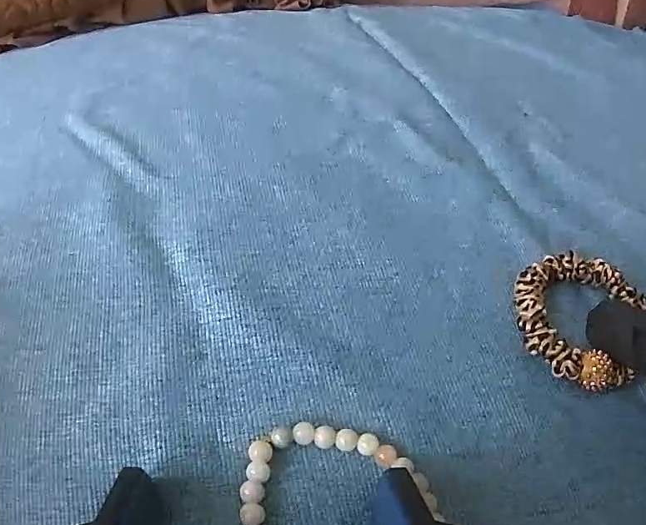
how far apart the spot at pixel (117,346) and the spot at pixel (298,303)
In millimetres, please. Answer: 55 mm or so.
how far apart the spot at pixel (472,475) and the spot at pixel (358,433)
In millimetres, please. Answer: 32 mm or so.
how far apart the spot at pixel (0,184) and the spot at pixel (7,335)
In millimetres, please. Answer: 87 mm or so.
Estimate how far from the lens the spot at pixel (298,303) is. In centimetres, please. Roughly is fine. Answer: Looks like 15 cm.
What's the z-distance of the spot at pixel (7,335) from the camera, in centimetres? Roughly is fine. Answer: That's 13 cm.
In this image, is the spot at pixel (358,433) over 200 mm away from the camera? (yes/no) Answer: No
